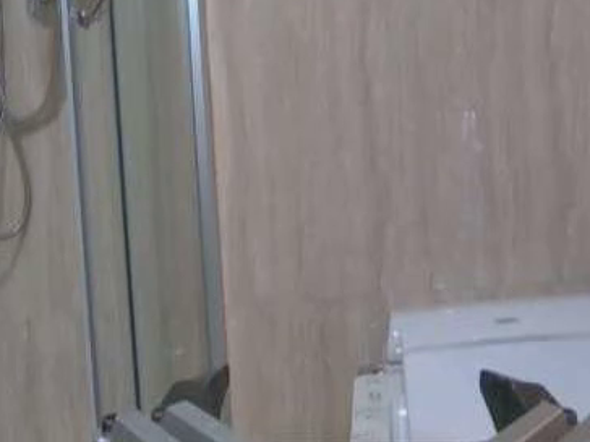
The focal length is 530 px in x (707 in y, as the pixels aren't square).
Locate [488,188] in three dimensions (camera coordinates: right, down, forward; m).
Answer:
(0.429, -0.053, 1.145)

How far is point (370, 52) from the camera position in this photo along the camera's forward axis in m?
1.173

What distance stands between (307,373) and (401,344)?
32.7cm

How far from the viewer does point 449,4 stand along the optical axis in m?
1.144

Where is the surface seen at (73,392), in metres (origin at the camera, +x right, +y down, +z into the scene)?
(-0.521, 0.305, 1.292)

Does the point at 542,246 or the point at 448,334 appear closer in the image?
the point at 448,334

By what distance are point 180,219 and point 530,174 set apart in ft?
2.558

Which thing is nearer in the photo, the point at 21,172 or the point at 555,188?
the point at 555,188

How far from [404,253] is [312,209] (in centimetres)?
22.2

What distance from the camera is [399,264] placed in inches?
46.51

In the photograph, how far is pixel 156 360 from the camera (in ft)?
3.952

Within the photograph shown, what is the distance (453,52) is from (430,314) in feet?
1.462

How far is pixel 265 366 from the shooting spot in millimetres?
1245

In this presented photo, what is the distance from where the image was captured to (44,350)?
130.3 cm

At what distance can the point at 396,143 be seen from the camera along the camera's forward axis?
1169 millimetres

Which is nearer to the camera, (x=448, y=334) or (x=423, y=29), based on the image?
(x=448, y=334)

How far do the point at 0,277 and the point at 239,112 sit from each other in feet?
2.091

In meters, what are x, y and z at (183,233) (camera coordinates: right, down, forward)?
(-0.245, 0.022, 1.199)

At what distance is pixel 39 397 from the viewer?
4.310 feet

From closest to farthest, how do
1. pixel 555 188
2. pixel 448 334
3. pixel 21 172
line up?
pixel 448 334, pixel 555 188, pixel 21 172

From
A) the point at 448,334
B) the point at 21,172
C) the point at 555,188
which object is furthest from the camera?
the point at 21,172

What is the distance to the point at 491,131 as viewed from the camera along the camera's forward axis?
1137 mm

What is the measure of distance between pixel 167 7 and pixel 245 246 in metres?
0.437
